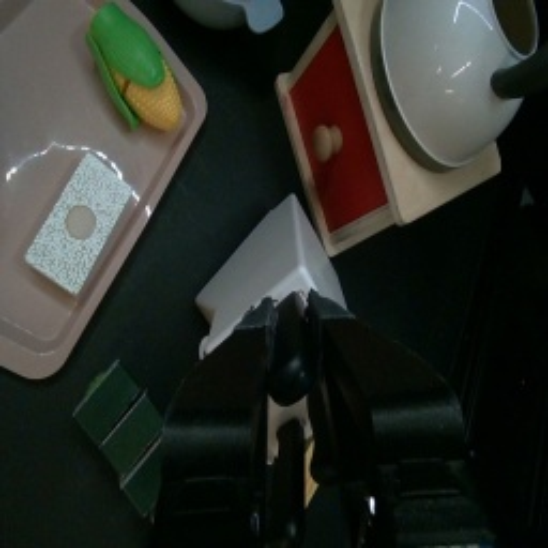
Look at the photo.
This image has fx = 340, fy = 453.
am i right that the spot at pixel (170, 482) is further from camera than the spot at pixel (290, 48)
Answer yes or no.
No
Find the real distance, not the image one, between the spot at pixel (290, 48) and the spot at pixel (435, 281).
Estimated: 266mm.
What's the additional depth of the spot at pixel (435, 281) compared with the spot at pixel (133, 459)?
Depth difference is 199mm.
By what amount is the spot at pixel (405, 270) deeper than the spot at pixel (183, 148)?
122mm more distance.
